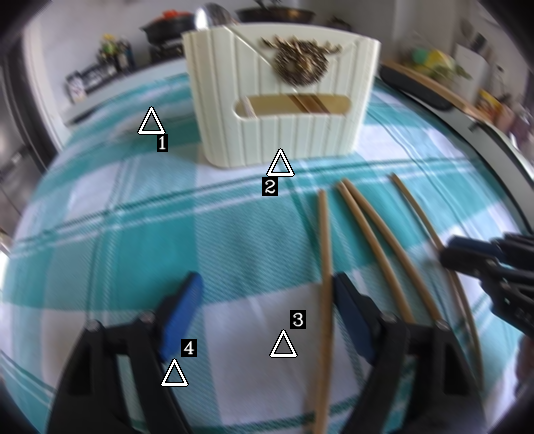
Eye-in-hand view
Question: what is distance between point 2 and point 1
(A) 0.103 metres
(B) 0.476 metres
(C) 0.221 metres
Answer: (C)

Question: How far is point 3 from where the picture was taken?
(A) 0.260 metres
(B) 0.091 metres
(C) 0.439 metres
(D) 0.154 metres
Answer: (B)

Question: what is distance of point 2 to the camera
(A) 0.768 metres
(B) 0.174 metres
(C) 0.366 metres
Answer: (B)

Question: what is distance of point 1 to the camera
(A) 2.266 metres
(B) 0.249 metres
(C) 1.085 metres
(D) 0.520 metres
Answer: (B)

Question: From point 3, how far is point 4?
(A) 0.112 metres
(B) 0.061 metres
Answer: (B)

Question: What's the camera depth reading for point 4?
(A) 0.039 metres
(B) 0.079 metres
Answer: (B)

